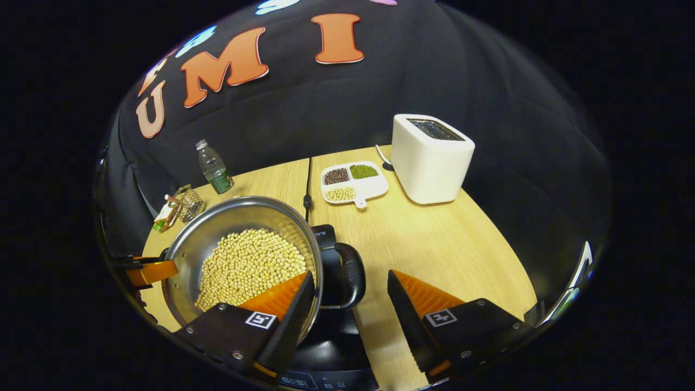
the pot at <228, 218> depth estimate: 230 mm
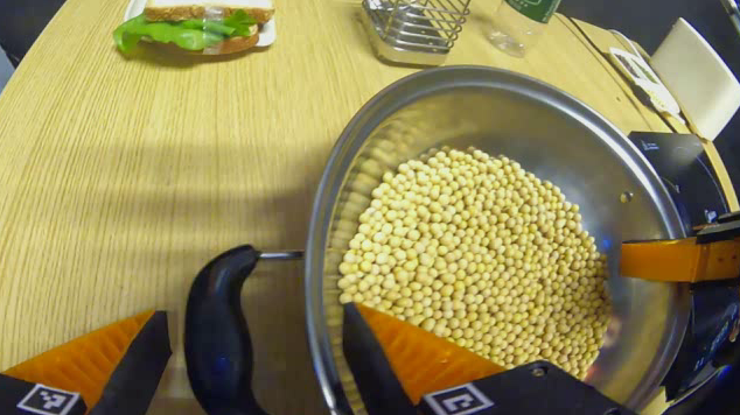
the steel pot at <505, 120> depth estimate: 236 mm
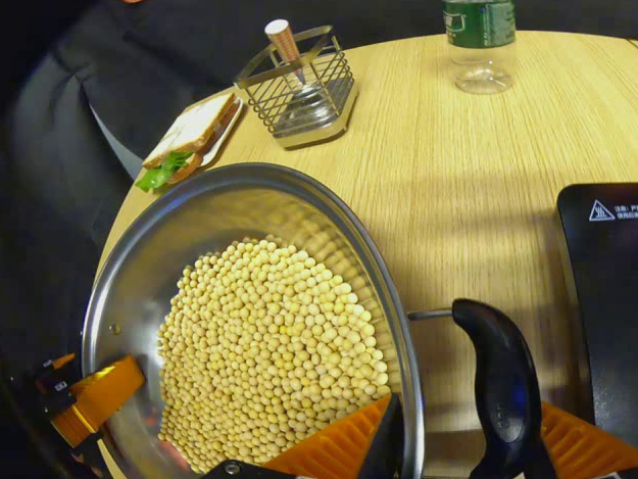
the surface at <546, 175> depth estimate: 199 mm
